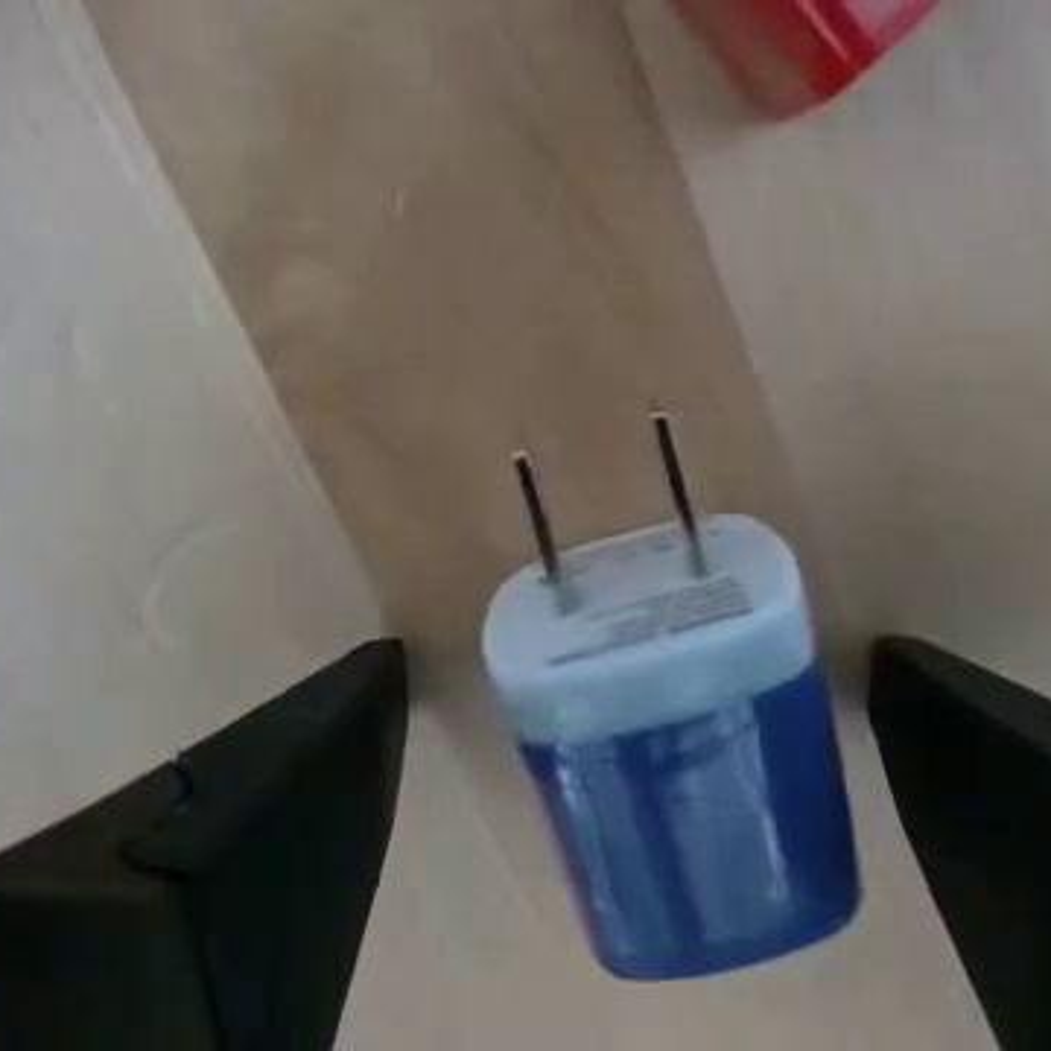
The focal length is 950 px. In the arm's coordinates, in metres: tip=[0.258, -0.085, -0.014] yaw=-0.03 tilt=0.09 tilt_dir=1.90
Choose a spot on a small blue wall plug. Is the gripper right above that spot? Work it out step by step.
Small blue wall plug: pixel (675, 742)
Going straight down, the gripper lands at: (655, 682)
Offset right in the image ≈ 0.001 m
Offset up in the image ≈ 0.007 m (measured parallel to the ground, though from here the point appears below the landing spot)
Image right, in the arm's axes = (cos(yaw), sin(yaw)) = (cos(-0.03), sin(-0.03)) = (1.000, -0.030)
Image up, in the arm's axes = (-sin(yaw), cos(yaw)) = (0.030, 1.000)
Move = offset right * image right + offset up * image up = 0.001 * (1.000, -0.030) + 0.007 * (0.030, 1.000) = (0.001, 0.007) m
New position = tip + move = (0.258, -0.085) + (0.001, 0.007) = (0.259, -0.078) m
Length of the move = sqrt(0.001^2 + 0.007^2) = 0.007 m
Lined up (within 0.02 m)? 0.007 < 0.02, so yes
